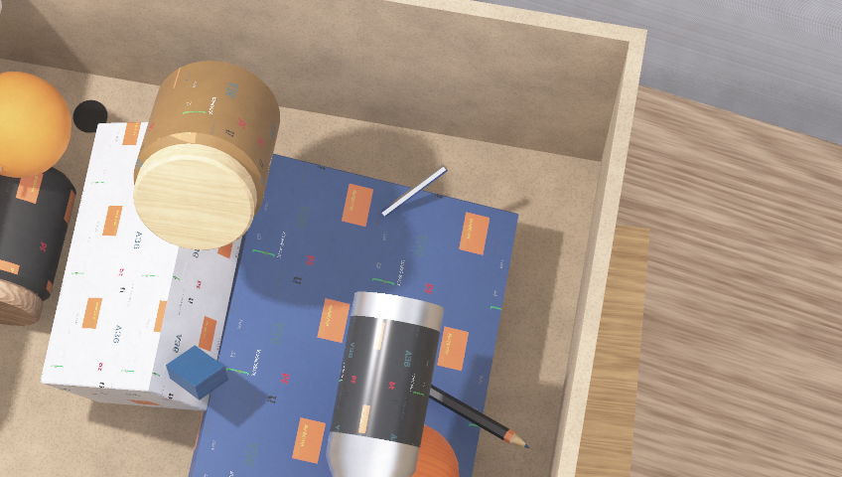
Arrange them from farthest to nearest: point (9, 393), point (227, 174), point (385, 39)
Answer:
point (9, 393) → point (385, 39) → point (227, 174)

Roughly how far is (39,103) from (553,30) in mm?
345

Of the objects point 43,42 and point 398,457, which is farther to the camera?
point 43,42

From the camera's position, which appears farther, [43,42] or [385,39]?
[43,42]

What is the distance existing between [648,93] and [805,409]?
0.26 metres

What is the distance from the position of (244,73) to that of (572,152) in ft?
0.97

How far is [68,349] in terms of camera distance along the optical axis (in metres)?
1.33

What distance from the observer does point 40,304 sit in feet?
4.54

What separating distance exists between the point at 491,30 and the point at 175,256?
25.1 cm

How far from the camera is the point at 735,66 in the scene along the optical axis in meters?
1.74

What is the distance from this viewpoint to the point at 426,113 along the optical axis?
1.44 meters

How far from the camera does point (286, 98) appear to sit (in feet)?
4.79

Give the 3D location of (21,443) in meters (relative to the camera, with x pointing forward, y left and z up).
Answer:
(1.398, 0.280, -0.143)

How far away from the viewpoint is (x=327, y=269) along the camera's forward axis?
135.6cm

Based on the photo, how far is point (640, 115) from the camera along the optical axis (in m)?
1.48

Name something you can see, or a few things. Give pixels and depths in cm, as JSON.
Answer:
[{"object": "coin", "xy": [89, 115], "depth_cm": 147.2}]

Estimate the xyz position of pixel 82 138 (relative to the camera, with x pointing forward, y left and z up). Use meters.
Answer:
(1.469, 0.249, 0.073)

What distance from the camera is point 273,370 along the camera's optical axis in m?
1.33
